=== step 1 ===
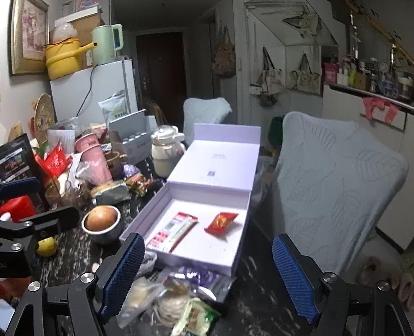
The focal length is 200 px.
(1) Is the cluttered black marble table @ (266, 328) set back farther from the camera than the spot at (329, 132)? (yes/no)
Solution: no
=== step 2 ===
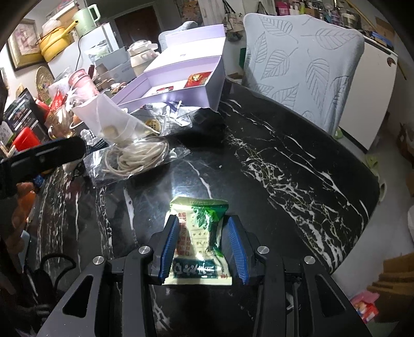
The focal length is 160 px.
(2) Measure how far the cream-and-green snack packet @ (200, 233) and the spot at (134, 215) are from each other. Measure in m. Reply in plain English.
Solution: The actual distance between the cream-and-green snack packet @ (200, 233) and the spot at (134, 215) is close to 0.08 meters.
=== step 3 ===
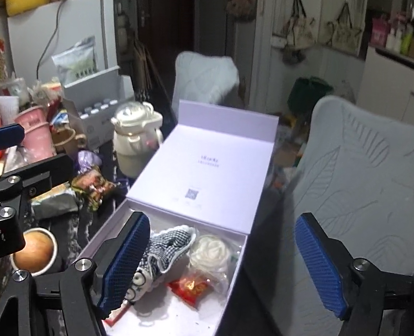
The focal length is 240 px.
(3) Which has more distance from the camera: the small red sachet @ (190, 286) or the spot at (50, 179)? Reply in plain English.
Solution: Between the spot at (50, 179) and the small red sachet @ (190, 286), the one lying at greater depth is the small red sachet @ (190, 286).
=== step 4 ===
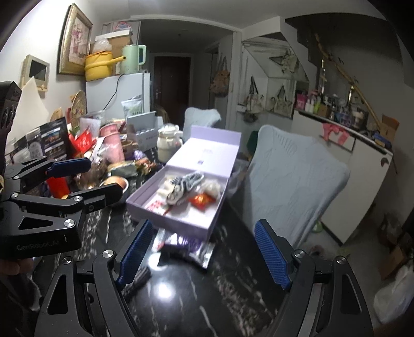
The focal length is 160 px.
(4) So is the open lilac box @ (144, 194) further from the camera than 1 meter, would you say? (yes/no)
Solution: no
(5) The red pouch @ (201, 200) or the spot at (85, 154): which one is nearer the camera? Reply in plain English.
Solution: Comparing the red pouch @ (201, 200) and the spot at (85, 154), the smaller distance from the camera belongs to the red pouch @ (201, 200).
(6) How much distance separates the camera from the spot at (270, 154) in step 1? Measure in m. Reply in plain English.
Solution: Judging by eye, the spot at (270, 154) in step 1 is 2.24 meters from the camera.
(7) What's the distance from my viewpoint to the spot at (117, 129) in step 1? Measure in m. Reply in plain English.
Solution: The distance between the lens and the spot at (117, 129) in step 1 is 0.75 meters.
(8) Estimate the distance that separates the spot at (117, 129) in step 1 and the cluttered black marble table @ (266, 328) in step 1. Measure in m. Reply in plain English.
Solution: The spot at (117, 129) in step 1 and the cluttered black marble table @ (266, 328) in step 1 are 0.79 meters apart.
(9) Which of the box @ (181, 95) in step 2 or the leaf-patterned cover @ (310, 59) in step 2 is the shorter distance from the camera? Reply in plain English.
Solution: Of the leaf-patterned cover @ (310, 59) in step 2 and the box @ (181, 95) in step 2, the one nearer the lens is the box.
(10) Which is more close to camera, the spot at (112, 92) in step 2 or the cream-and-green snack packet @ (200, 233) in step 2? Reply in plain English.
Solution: Checking the spot at (112, 92) in step 2 against the cream-and-green snack packet @ (200, 233) in step 2, the one with less depth is the cream-and-green snack packet @ (200, 233) in step 2.
